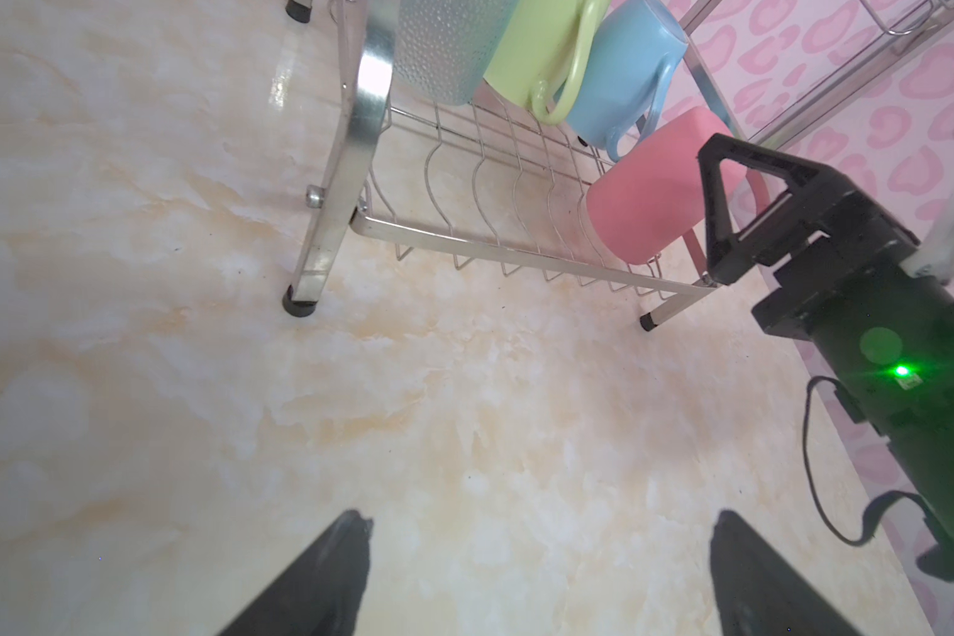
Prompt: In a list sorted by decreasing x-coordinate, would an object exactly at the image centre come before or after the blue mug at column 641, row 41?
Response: After

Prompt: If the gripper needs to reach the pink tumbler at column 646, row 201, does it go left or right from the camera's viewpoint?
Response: Right

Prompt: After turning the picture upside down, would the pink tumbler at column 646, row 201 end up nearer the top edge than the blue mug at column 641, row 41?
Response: Yes

